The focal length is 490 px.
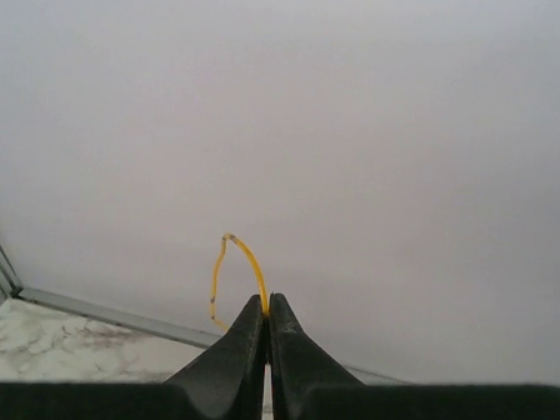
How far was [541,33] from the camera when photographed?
38.7 centimetres

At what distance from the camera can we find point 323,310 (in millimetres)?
671

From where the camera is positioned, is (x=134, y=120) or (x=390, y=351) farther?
(x=390, y=351)

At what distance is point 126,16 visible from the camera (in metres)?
0.50

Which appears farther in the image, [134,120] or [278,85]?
[134,120]

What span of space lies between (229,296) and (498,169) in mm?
414

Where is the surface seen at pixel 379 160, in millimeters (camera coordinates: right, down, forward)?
(100, -49, 502)

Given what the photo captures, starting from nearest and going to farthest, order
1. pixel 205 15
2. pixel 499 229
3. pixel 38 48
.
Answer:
pixel 205 15 → pixel 499 229 → pixel 38 48

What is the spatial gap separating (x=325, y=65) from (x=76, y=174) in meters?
0.39

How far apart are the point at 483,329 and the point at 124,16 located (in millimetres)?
536

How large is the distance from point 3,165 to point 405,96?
0.59m

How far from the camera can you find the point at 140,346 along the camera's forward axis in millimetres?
766

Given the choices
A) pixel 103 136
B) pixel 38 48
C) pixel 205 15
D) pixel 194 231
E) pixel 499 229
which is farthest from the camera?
pixel 194 231

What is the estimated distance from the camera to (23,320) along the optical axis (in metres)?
0.83

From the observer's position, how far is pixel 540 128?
1.410 feet

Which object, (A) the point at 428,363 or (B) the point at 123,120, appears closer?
(B) the point at 123,120

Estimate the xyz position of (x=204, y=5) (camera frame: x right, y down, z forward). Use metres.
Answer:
(-0.070, -0.187, 0.465)

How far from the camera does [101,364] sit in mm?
745

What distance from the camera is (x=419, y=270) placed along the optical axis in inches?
22.50

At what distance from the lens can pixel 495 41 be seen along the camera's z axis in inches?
15.82

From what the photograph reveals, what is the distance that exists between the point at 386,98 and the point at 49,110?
41.7cm

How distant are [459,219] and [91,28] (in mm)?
432

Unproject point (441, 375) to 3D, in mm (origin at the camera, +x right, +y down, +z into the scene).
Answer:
(226, 231, 669)
